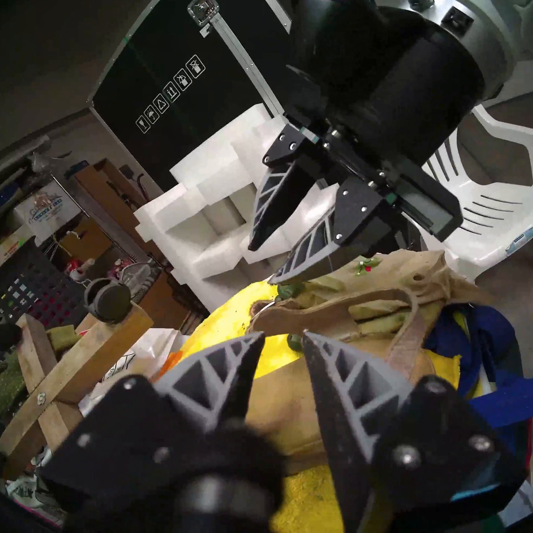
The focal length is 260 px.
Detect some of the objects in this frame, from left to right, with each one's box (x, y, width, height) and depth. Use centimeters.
- white cardboard box: [14, 181, 67, 65], 162.5 cm
- brown cardboard box: [60, 217, 52, 45], 185.5 cm
- brown cardboard box: [74, 160, 90, 100], 228.6 cm
- white plastic bag: [78, 328, 110, 88], 37.5 cm
- brown cardboard box: [93, 159, 53, 48], 253.7 cm
- brown cardboard box: [139, 272, 50, 58], 176.9 cm

